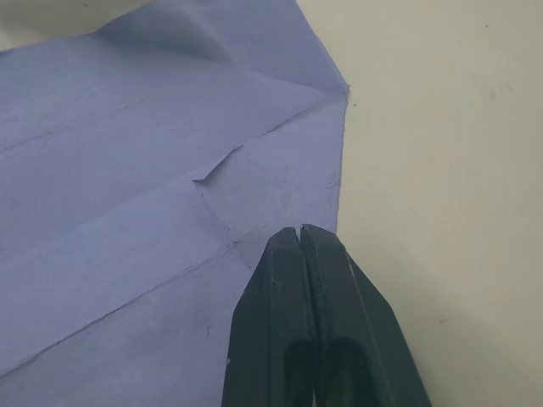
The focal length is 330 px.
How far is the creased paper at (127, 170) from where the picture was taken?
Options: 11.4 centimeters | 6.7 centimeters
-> 11.4 centimeters
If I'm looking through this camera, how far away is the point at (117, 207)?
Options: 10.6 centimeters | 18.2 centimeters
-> 10.6 centimeters
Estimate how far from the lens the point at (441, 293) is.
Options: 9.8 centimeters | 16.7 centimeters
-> 9.8 centimeters
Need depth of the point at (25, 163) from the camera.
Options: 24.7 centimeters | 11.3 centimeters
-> 11.3 centimeters
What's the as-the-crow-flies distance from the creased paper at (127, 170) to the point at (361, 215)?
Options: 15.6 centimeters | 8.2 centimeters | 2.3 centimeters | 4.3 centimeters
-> 8.2 centimeters
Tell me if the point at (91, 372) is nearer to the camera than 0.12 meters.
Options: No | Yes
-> Yes
